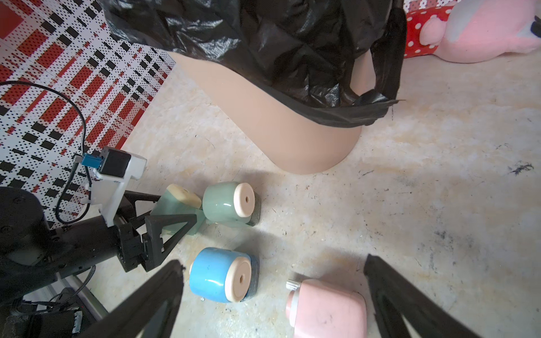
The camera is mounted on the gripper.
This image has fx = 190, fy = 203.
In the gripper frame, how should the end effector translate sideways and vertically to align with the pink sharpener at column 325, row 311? Aligning the claw with the pink sharpener at column 325, row 311 in gripper coordinates takes 0.051 m to the right and 0.114 m down.
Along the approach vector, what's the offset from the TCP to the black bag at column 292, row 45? 0.086 m along the approach axis.
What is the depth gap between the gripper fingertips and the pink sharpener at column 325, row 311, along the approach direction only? Approx. 0.044 m.
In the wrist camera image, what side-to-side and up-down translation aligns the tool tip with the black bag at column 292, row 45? 0.012 m to the right and 0.099 m up, then it's aligned.
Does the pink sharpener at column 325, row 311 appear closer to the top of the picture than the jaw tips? No.
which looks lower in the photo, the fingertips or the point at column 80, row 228 In the photo, the fingertips appear lower than the point at column 80, row 228.
